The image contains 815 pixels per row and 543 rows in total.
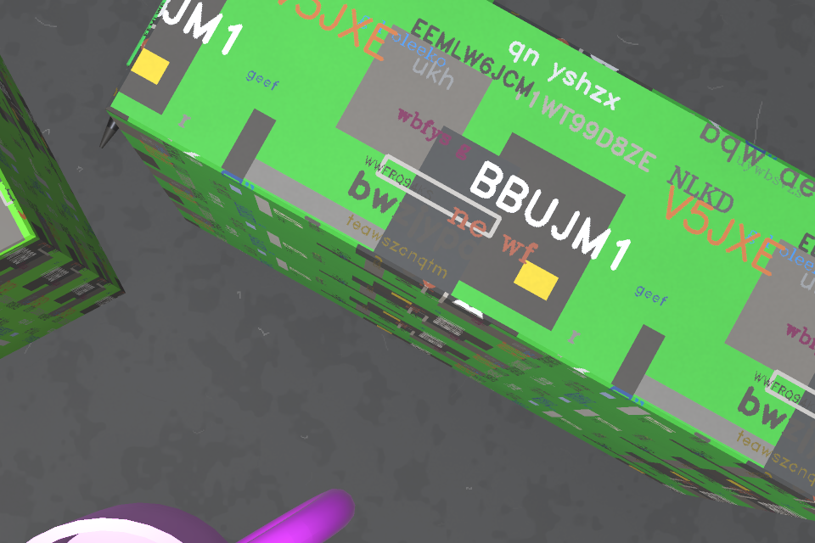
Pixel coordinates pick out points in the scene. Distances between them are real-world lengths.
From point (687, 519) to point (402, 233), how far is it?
0.849ft

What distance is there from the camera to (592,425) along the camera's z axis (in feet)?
1.837

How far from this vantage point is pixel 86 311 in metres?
0.647

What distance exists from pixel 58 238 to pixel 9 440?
0.155 meters

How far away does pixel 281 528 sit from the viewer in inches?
22.18

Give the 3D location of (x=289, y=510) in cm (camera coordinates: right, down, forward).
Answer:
(-3.4, 6.8, 65.2)

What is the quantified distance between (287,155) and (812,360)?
10.4cm

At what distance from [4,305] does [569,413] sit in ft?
0.458

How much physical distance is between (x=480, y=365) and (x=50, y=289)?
10.7cm

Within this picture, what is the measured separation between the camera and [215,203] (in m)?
0.514

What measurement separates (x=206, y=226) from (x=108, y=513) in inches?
3.69

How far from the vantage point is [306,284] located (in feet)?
2.111

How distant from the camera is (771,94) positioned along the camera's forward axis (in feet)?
2.178

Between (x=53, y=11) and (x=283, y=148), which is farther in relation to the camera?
(x=53, y=11)

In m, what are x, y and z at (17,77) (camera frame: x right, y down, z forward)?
(-0.112, -0.056, 0.657)

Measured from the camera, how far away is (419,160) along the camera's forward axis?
0.423 meters

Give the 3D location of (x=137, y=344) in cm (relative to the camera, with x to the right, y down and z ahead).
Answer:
(-7.7, 2.1, 65.3)

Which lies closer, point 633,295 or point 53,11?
point 633,295

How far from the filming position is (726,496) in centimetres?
55.0

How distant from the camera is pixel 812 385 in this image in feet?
1.385

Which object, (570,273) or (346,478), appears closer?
(570,273)
